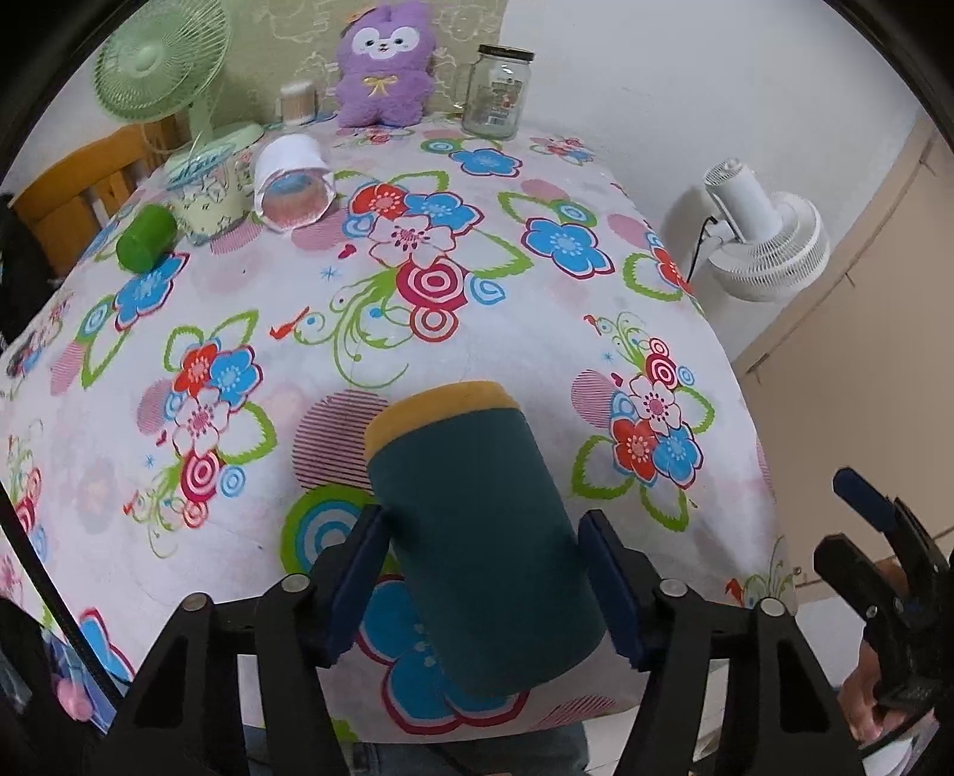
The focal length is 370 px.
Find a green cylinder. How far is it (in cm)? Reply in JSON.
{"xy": [485, 540], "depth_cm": 10.9}
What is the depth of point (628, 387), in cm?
21.8
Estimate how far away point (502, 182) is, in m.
0.323
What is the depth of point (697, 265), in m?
0.598
